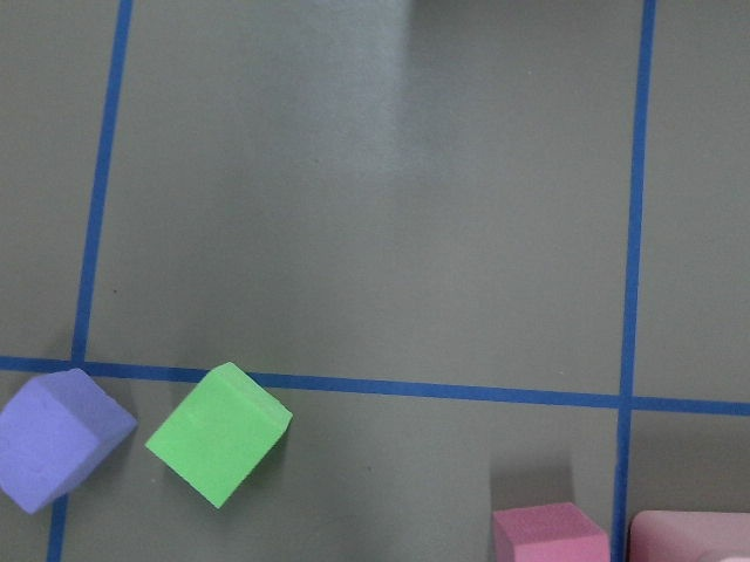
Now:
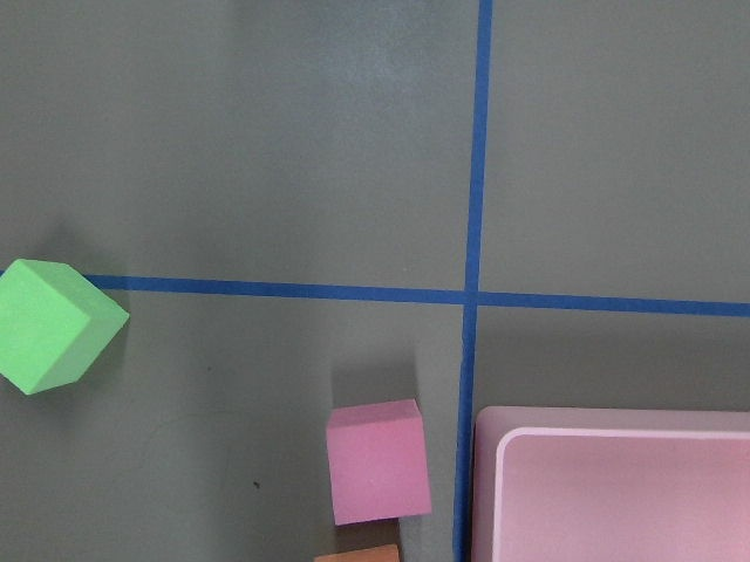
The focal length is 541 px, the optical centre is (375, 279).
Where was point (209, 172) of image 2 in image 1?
[370, 274]
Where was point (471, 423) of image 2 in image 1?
[625, 526]
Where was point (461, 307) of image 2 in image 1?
[615, 411]
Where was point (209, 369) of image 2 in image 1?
[368, 469]
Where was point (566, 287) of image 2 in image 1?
[717, 392]
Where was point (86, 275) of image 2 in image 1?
[249, 373]
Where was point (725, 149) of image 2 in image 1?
out of view
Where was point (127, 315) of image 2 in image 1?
[290, 415]
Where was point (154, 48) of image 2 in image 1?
[318, 152]
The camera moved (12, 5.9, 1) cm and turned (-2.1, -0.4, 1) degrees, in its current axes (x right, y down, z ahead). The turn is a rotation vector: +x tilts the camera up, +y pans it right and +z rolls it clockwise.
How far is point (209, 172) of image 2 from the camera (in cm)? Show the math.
In image 1: (370, 274)
Lens distortion: small
With the camera's turn undone = (370, 274) rotated by (2.1, 0.4, -1) degrees = (374, 254)
Shift in x = 374 - 209 = 165 px
Pixels from centre = 374 - 375 = -1 px
Depth = (focal length * move right - pixels from centre * move ahead) / shift = (541 * 12 - (-1) * 1) / 165 = (6492 - (-1)) / 165 = 6493 / 165 = 39.4 cm
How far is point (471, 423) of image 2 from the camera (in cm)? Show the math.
In image 1: (625, 526)
Lens distortion: small
With the camera's turn undone = (625, 526) rotated by (2.1, 0.4, -1) degrees = (630, 499)
Shift in x = 630 - 471 = 159 px
Pixels from centre = 630 - 375 = 255 px
Depth = (focal length * move right - pixels from centre * move ahead) / shift = (541 * 12 - 255 * 1) / 159 = (6492 - 255) / 159 = 6237 / 159 = 39.2 cm
